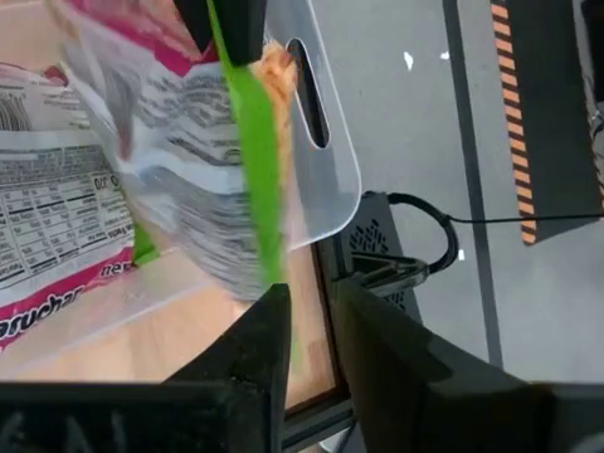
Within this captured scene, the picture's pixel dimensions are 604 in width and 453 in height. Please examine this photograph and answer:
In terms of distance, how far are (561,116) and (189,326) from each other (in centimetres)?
199.4

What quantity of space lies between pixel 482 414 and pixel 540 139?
196.7 centimetres

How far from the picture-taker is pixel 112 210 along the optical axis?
19.5 cm

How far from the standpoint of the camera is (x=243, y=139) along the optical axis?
84 mm

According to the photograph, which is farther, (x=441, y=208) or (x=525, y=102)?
(x=525, y=102)

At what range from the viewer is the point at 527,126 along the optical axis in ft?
5.546

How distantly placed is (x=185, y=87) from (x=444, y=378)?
0.238ft

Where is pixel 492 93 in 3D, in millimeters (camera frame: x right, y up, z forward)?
(719, 503, 1598)

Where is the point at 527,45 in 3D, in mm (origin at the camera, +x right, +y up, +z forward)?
(891, 716, 1679)

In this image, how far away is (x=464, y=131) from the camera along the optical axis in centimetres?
153.9

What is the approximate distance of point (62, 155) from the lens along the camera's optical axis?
0.556ft

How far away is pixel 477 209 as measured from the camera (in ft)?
5.176

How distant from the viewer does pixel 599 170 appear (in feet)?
6.268

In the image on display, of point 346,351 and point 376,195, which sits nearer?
point 346,351

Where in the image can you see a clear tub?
(307, 141)

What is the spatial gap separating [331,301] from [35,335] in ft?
0.597

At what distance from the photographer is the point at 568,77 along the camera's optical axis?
5.892 ft

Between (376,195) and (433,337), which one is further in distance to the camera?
(376,195)
